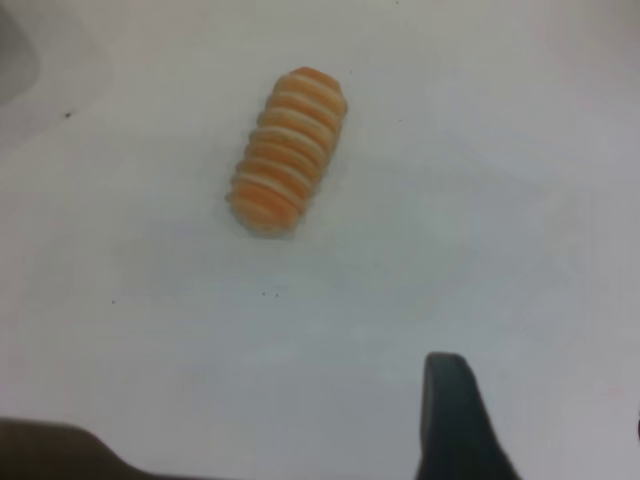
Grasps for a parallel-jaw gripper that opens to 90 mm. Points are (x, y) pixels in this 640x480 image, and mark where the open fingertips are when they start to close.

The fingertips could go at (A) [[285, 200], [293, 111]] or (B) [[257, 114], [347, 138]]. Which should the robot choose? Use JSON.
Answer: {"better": "B", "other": "too_narrow"}

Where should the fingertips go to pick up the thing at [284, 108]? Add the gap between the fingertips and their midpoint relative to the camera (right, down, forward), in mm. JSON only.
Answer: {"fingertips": [[239, 137], [340, 170]], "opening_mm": 86, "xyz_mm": [-20, -73, 487]}

